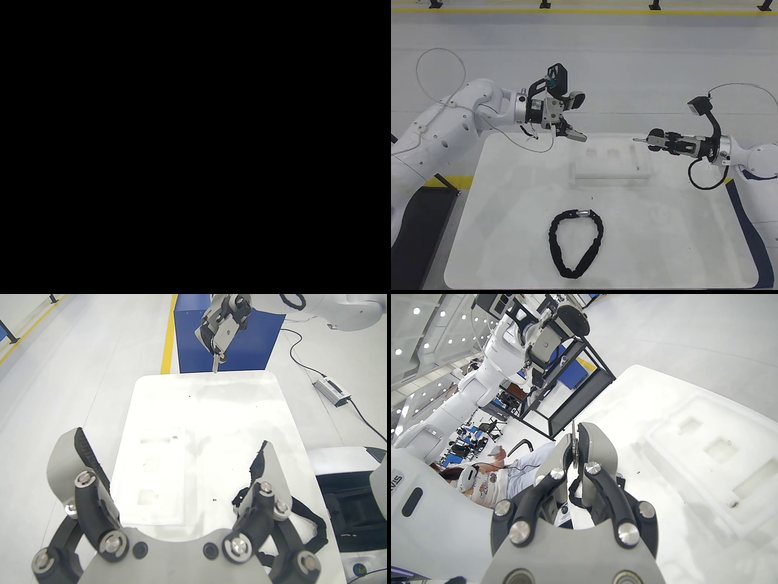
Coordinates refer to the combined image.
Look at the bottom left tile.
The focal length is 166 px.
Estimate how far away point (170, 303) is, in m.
2.45
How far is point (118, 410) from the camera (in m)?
1.45
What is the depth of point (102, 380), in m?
1.69
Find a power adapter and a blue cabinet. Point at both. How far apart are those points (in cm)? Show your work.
Power adapter: at (332, 391), depth ≈ 126.6 cm
Blue cabinet: at (230, 353), depth ≈ 70.4 cm
Difference across the image ≈ 102.4 cm
Depth difference = 126.6 - 70.4 = 56.2 cm
Straight-line distance = √(difference across the image² + depth difference²) = √(102.4² + 56.2²) = 116.8 cm
